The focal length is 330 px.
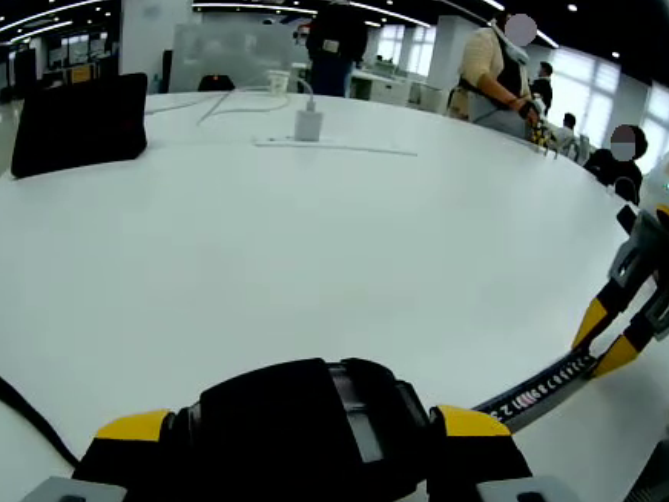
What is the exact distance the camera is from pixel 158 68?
389.7 centimetres

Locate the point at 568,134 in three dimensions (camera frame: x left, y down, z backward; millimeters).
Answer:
(-3537, -1772, -3733)

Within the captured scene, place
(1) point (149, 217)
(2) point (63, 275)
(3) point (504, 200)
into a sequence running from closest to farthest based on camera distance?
(2) point (63, 275) < (1) point (149, 217) < (3) point (504, 200)

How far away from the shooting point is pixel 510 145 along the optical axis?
1.099 meters

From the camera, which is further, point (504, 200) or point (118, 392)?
point (504, 200)

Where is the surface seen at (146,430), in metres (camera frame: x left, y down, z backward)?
(0.057, 0.055, -0.077)

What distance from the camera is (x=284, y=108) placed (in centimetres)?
78.8

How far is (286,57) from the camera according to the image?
1062mm

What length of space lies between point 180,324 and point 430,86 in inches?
241.64

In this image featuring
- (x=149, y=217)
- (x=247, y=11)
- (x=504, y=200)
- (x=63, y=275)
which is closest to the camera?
(x=63, y=275)

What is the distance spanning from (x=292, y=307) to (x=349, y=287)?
0.050 m

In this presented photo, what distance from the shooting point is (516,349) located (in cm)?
22.1

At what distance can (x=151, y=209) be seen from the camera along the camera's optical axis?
0.964 ft

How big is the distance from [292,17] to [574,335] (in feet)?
23.225

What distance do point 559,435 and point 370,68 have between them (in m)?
5.655

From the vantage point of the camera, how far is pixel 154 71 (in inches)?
152.98

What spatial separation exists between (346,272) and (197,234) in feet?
0.445

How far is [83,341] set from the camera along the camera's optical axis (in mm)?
157

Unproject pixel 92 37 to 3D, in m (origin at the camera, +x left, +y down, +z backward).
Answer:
(3.734, -3.491, -3.245)

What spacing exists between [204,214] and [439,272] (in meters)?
0.230

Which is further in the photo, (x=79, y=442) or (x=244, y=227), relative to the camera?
(x=244, y=227)

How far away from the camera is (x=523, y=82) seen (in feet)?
4.397

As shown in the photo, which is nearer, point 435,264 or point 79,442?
point 79,442
